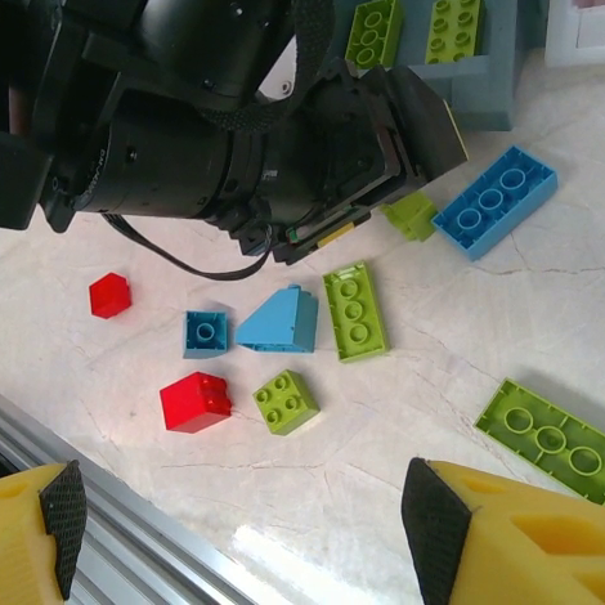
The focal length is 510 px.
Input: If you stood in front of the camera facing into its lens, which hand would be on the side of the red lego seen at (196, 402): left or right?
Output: Right
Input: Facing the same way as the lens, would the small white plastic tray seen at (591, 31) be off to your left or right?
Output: Right
